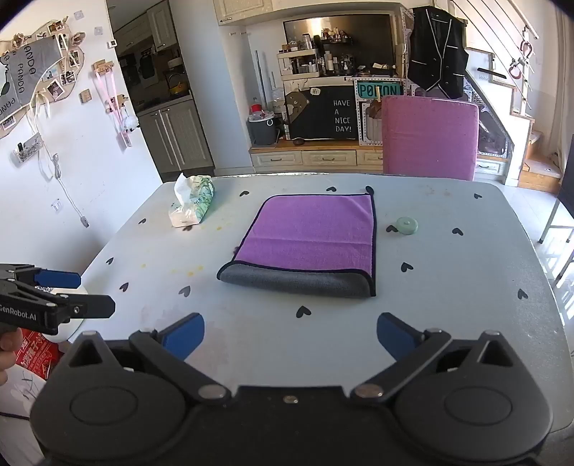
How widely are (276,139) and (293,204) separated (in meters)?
1.938

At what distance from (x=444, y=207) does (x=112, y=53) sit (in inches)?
64.20

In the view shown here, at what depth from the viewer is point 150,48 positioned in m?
2.110

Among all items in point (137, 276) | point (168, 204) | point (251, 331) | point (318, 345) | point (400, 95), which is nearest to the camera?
point (318, 345)

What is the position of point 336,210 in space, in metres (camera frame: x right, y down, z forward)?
(0.108, -0.092, 0.638)

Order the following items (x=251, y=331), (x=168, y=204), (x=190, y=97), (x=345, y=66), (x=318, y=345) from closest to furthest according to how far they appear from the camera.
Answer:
(x=318, y=345)
(x=251, y=331)
(x=168, y=204)
(x=345, y=66)
(x=190, y=97)

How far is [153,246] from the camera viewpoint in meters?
0.664

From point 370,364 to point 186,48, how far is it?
102.86 inches

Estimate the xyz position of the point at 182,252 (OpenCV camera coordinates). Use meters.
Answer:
(-0.272, 0.009, 0.622)

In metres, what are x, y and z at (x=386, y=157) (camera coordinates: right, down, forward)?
(0.710, -0.695, 1.850)

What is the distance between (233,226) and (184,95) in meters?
2.225

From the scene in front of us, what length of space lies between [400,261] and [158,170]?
3134 mm

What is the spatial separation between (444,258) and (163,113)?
111.07 inches

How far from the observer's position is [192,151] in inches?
101.21

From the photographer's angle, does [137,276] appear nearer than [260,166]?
Yes

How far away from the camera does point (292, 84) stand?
1.947m

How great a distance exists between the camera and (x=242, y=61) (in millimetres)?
2022

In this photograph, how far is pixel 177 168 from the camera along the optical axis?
2.782m

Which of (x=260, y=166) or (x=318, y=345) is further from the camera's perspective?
(x=260, y=166)

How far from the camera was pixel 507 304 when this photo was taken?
36.5cm

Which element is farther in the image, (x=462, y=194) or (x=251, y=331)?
(x=462, y=194)

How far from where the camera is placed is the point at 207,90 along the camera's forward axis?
2018mm

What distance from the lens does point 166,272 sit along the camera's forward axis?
578mm
